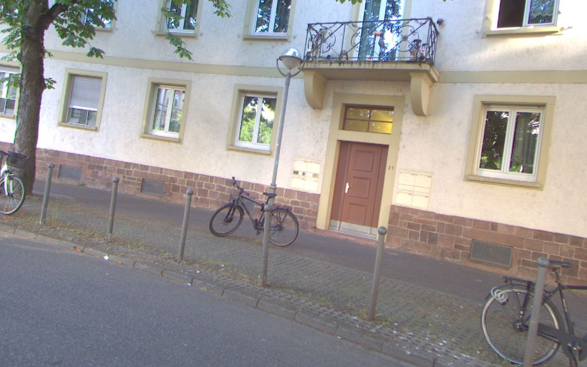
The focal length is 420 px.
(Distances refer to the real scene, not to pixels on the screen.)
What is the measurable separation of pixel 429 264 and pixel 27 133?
30.4 ft

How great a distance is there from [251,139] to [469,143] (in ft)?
19.8

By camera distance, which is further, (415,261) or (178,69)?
(178,69)

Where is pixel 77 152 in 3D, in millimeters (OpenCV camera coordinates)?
(-6771, -948, 13435)

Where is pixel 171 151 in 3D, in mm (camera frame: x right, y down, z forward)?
(-3601, -907, 12521)

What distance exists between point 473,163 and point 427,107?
156 cm

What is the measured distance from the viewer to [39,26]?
9.01m

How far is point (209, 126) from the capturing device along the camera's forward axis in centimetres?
1206

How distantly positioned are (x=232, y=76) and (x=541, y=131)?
25.6 feet

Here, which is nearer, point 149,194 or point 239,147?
point 239,147

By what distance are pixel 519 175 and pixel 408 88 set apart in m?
3.03

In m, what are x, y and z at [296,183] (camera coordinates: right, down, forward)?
(0.09, -0.01, 10.95)

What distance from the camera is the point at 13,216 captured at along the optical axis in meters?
7.84

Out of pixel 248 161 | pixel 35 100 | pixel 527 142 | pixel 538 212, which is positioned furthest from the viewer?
pixel 248 161

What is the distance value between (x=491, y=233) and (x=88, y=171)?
11.5m

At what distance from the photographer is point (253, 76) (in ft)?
38.0

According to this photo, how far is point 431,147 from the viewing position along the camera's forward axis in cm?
935

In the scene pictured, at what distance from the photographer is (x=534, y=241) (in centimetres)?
811

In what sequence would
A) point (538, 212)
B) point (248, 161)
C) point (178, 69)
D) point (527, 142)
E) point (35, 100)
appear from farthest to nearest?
point (178, 69)
point (248, 161)
point (35, 100)
point (527, 142)
point (538, 212)

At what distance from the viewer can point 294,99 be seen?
11074mm

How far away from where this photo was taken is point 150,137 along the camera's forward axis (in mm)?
12668

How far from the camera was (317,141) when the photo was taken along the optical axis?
35.2 feet
